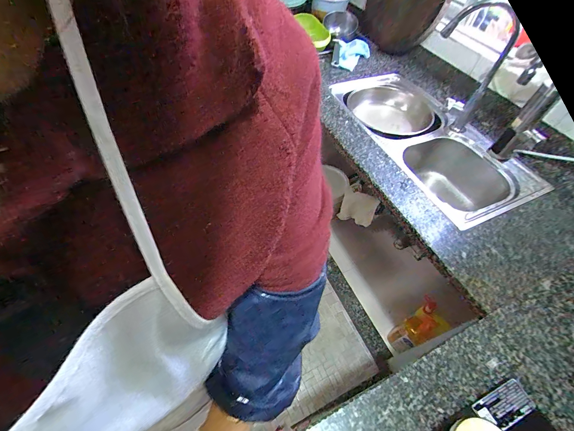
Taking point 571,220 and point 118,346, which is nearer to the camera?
point 118,346

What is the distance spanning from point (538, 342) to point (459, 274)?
0.527 feet

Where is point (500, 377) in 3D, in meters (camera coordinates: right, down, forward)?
(0.358, 0.273, 0.457)

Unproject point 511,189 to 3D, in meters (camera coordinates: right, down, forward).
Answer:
(0.573, -0.065, 0.696)

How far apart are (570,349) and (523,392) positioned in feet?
0.43

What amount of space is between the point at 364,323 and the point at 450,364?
0.70 metres

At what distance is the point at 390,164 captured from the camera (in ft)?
2.52

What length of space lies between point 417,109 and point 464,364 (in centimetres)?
84.5

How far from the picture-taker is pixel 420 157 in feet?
3.31

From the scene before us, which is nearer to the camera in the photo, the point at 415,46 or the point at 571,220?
the point at 571,220

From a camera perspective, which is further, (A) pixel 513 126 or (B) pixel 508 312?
(A) pixel 513 126

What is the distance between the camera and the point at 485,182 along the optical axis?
32.47 inches

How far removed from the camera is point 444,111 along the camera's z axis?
34.89 inches

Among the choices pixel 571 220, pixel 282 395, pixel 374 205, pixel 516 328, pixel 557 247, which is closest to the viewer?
pixel 282 395

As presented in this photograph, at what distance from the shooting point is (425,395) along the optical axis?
1.466 feet

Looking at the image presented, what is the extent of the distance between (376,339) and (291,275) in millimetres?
1028

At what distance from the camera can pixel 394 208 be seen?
27.45 inches

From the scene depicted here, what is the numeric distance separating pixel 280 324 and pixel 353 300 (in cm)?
99.6

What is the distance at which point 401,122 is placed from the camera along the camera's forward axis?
40.42 inches

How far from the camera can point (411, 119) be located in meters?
1.00

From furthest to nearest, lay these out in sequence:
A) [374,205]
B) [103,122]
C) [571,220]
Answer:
[374,205]
[571,220]
[103,122]

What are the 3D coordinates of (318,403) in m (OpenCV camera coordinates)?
(0.120, 0.712, 1.033)

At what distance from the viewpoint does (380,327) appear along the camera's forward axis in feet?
3.63
